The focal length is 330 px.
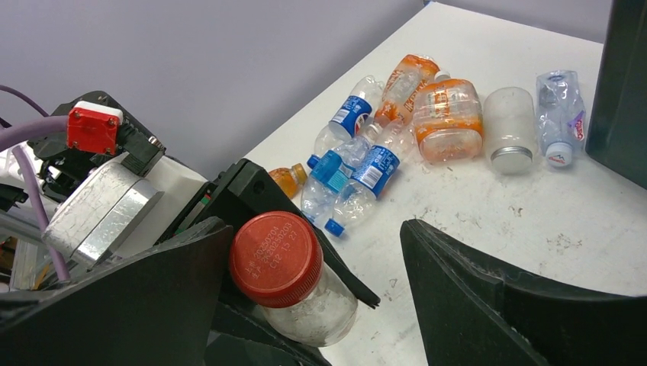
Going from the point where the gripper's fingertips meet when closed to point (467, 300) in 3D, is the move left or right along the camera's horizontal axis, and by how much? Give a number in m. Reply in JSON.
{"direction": "right", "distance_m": 0.041}

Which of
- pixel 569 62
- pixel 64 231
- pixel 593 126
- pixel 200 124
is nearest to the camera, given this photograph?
pixel 64 231

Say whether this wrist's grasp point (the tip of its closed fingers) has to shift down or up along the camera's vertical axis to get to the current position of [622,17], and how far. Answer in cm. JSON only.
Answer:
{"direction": "up", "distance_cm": 17.1}

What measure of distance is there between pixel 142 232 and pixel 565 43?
2.465 ft

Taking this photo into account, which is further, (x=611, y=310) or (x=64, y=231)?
(x=64, y=231)

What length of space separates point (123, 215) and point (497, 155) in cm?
48.3

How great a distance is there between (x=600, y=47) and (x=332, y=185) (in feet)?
1.72

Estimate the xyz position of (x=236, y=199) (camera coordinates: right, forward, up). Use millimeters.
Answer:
(-50, 194, -10)

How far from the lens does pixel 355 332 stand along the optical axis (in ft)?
1.55

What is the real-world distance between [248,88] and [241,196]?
0.63m

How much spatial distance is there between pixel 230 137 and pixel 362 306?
514 millimetres

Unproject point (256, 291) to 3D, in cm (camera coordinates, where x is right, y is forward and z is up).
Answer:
(-2.6, 13.1, -4.3)

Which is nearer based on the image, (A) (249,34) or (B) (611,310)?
(B) (611,310)

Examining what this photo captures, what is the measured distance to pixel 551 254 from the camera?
16.92 inches

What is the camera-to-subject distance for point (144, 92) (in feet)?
2.14

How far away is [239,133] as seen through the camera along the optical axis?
2.658ft

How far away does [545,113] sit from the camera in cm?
51.5

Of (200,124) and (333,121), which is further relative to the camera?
(200,124)

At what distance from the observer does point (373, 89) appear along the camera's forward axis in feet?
2.23

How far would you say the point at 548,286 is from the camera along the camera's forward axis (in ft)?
0.24

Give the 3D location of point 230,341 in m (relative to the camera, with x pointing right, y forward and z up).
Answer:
(-0.144, 0.525, -0.254)

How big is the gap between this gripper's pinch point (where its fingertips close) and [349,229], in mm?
431

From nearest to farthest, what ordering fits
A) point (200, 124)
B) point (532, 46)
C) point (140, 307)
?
point (140, 307) → point (532, 46) → point (200, 124)

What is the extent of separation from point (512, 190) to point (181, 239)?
51.1 centimetres

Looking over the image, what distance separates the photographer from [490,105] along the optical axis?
52.4cm

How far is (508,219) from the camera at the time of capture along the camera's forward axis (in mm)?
475

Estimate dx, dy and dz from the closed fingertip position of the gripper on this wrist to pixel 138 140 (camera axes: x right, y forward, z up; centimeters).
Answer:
(-8.1, 0.2, 3.8)
